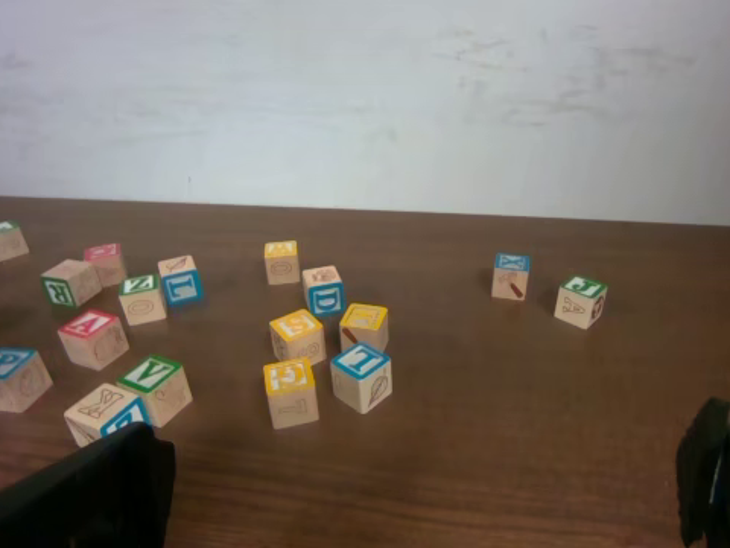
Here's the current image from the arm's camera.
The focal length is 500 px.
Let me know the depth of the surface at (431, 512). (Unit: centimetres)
around 26.9 cm

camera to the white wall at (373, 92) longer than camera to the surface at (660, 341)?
yes

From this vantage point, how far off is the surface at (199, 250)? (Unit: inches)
around 22.0 in

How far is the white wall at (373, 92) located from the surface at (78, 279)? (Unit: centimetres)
around 35.6 cm

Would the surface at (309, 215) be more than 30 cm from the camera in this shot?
yes

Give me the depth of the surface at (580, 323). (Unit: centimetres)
around 40.6 cm

